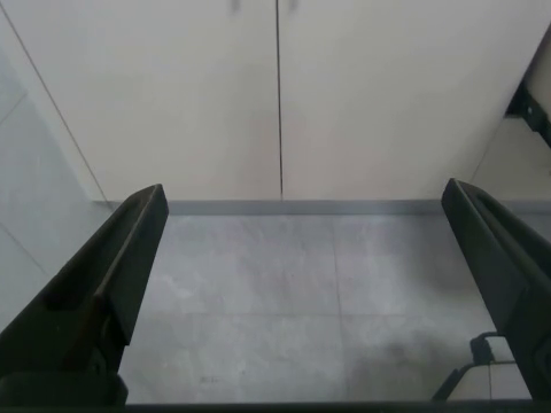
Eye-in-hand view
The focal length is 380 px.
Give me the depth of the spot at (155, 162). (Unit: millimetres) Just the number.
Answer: 803
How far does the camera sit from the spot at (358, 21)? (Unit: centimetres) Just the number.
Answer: 56.9
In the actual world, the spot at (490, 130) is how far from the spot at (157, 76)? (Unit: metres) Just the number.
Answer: 0.628
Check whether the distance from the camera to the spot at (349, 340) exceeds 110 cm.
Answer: no
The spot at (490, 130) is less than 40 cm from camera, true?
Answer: no
